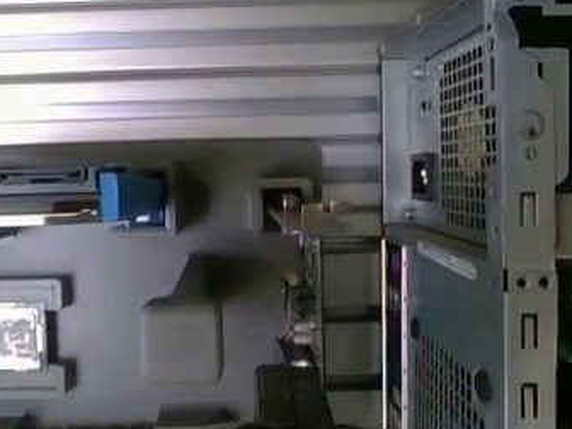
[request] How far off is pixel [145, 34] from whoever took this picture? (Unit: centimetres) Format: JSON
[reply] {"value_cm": 36.9}
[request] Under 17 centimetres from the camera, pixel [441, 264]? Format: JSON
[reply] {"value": false}
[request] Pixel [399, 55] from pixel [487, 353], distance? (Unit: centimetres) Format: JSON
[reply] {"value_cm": 17.9}
